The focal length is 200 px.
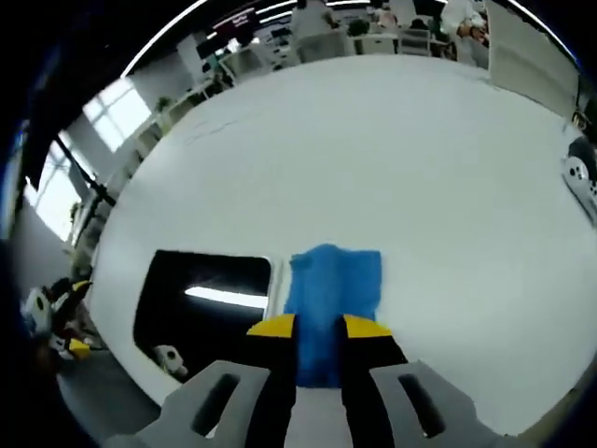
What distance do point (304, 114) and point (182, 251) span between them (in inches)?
12.79

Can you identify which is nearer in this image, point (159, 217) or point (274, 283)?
point (274, 283)

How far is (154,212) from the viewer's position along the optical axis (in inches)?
12.70

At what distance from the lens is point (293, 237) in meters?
0.20

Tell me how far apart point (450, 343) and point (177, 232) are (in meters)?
0.36

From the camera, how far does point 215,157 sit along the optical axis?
350 millimetres

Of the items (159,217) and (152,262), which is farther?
(159,217)

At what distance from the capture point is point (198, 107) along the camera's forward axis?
83.8 centimetres

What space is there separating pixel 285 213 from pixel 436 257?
15.9 centimetres

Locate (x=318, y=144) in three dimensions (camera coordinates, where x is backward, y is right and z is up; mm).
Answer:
(-271, 14, 123)

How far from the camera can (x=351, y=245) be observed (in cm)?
17.5

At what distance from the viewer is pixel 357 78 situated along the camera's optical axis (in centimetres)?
41.7

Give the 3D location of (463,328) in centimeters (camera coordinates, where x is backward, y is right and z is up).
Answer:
(-10.7, 12.4, -8.1)

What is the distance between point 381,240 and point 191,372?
23.4 centimetres

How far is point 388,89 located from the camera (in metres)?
0.34

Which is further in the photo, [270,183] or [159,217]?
[159,217]

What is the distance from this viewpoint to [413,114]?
0.27m

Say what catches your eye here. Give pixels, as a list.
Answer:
- blue cloth (333, 287)
- mirror (203, 301)
